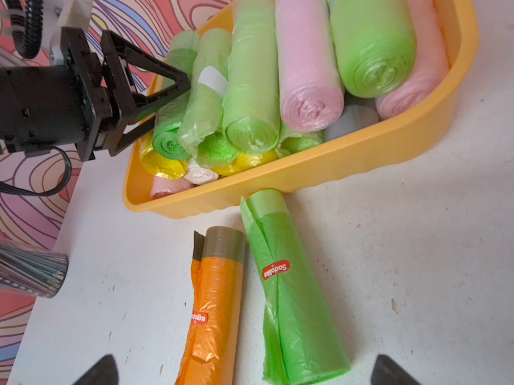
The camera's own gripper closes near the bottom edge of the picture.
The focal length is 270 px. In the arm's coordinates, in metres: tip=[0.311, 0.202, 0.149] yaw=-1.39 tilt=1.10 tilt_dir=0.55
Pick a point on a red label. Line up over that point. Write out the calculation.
Red label: at (277, 268)
Spot straight below the gripper: (348, 375)
Error right in the image: about -0.037 m
Error up in the image: about 0.069 m
Image right, in the arm's axes = (cos(yaw), sin(yaw)) = (cos(-1.39), sin(-1.39)) = (0.180, -0.984)
Image up, in the arm's axes = (-sin(yaw), cos(yaw)) = (0.984, 0.180)
Move = error right * image right + error up * image up = -0.037 * (0.180, -0.984) + 0.069 * (0.984, 0.180) = (0.061, 0.049) m
Target = tip + move = (0.311, 0.202) + (0.061, 0.049) = (0.372, 0.251) m
Distance to move = sqrt(0.061^2 + 0.049^2) = 0.078 m
Lined up to begin with (within 0.02 m)? 0.078 >= 0.02, so no
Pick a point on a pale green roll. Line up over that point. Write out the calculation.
Pale green roll: at (253, 120)
Spot straight below the gripper: (348, 375)
Error right in the image: about -0.024 m
Error up in the image: about 0.167 m
Image right, in the arm's axes = (cos(yaw), sin(yaw)) = (cos(-1.39), sin(-1.39)) = (0.180, -0.984)
Image up, in the arm's axes = (-sin(yaw), cos(yaw)) = (0.984, 0.180)
Move = error right * image right + error up * image up = -0.024 * (0.180, -0.984) + 0.167 * (0.984, 0.180) = (0.160, 0.054) m
Target = tip + move = (0.311, 0.202) + (0.160, 0.054) = (0.471, 0.256) m
Distance to move = sqrt(0.160^2 + 0.054^2) = 0.169 m
Lined up to begin with (within 0.02 m)? 0.169 >= 0.02, so no
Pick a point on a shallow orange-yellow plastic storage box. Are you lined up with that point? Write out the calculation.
Shallow orange-yellow plastic storage box: at (394, 141)
Spot straight below the gripper: (348, 375)
Error right in the image: about 0.063 m
Error up in the image: about 0.124 m
Image right, in the arm's axes = (cos(yaw), sin(yaw)) = (cos(-1.39), sin(-1.39)) = (0.180, -0.984)
Image up, in the arm's axes = (-sin(yaw), cos(yaw)) = (0.984, 0.180)
Move = error right * image right + error up * image up = 0.063 * (0.180, -0.984) + 0.124 * (0.984, 0.180) = (0.133, -0.040) m
Target = tip + move = (0.311, 0.202) + (0.133, -0.040) = (0.444, 0.162) m
Distance to move = sqrt(0.133^2 + (-0.040)^2) = 0.139 m
Lined up (within 0.02 m)? 0.139 >= 0.02, so no
